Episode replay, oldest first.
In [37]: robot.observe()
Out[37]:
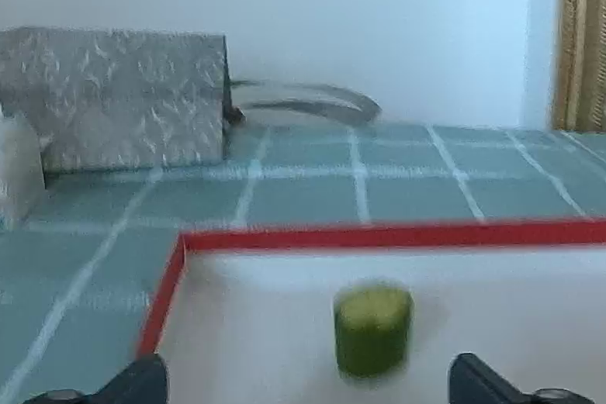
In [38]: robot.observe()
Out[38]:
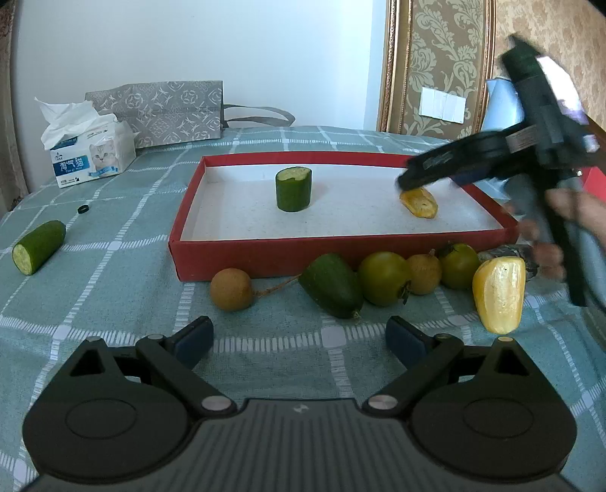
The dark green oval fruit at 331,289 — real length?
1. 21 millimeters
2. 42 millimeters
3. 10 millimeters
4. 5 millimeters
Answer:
2
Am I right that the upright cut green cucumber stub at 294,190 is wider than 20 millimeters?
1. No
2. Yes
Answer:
2
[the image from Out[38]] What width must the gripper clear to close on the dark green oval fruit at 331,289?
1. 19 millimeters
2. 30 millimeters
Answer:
2
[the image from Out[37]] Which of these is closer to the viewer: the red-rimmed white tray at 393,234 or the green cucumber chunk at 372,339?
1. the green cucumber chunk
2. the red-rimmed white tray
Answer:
1
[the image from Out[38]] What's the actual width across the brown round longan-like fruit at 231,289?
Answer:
27 millimeters.
